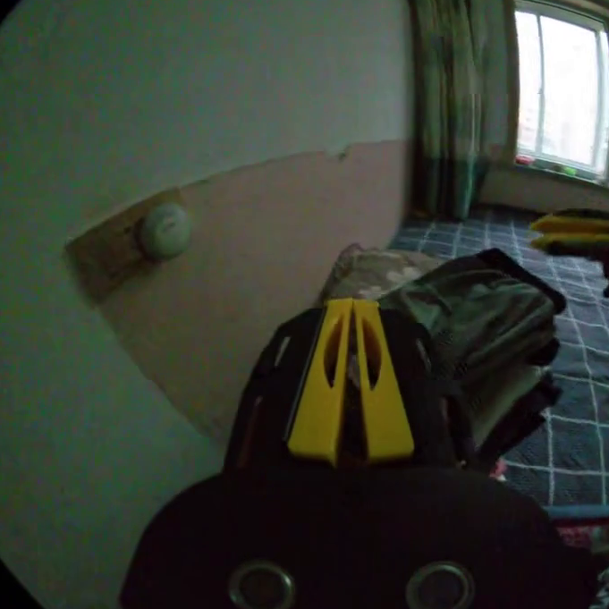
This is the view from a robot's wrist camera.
Q1. Checking: how far is the spot at pixel (441,96) from my camera right now, in m? No need to be exact. Leave out the unit.
A1. 1.4

Q2. Which one's further back, the spot at pixel (514,166) or the spot at pixel (545,447)?
A2. spot at pixel (514,166)

Q3. Okay, the spot at pixel (511,474) versus the spot at pixel (504,117): which one's closer to the camera?
A3. spot at pixel (511,474)

Q4. How far is the spot at pixel (464,176) from where the picture was taken, in m? No need to be exact. Leave out the unit.
A4. 1.7

Q5. Give me the range from the camera to the spot at pixel (566,191). Give it in m. No need to be exact. Leave out the unit.
A5. 1.5

